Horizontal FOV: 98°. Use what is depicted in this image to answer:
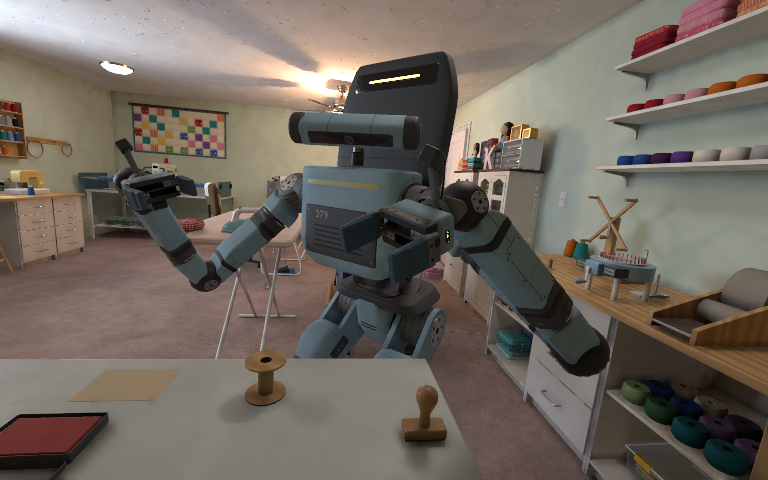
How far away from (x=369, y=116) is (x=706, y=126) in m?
1.768

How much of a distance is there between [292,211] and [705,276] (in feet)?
6.291

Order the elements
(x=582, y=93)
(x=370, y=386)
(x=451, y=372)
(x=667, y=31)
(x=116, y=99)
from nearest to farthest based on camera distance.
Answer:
(x=370, y=386), (x=667, y=31), (x=451, y=372), (x=582, y=93), (x=116, y=99)

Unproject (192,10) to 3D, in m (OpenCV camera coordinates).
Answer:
(-1.475, -1.768, 2.561)

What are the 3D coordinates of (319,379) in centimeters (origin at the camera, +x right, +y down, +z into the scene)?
(-11.5, 24.9, 59.3)

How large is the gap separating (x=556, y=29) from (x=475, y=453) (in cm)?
280.7

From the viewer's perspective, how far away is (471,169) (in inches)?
142.38

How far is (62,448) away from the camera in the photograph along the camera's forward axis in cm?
39.7

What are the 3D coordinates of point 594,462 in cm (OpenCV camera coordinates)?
(93.0, 98.3, 146.8)

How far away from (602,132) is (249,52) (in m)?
3.278

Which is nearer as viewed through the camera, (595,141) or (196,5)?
(595,141)

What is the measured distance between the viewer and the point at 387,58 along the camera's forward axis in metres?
3.250

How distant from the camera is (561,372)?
1.668m

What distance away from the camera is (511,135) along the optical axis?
298.6cm

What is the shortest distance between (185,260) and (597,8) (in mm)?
2722

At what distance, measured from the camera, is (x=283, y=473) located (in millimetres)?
402

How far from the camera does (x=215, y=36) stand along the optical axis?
3.033 metres

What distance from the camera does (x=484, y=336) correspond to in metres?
2.834

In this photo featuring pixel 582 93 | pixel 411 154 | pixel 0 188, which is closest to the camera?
pixel 411 154

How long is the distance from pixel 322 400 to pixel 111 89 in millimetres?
7385

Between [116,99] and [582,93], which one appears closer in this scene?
[582,93]

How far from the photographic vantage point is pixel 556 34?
2.499 meters

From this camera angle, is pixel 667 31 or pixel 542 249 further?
pixel 542 249
